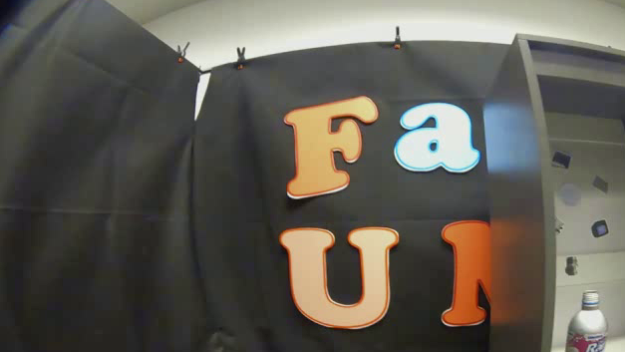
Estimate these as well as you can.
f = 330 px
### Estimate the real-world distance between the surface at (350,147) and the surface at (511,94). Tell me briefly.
Roughly 53.0 centimeters.

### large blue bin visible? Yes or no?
No.

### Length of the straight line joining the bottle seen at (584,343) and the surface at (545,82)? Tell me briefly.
Just about 47.8 centimeters.

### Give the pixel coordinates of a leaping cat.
There isn't a leaping cat in this view.

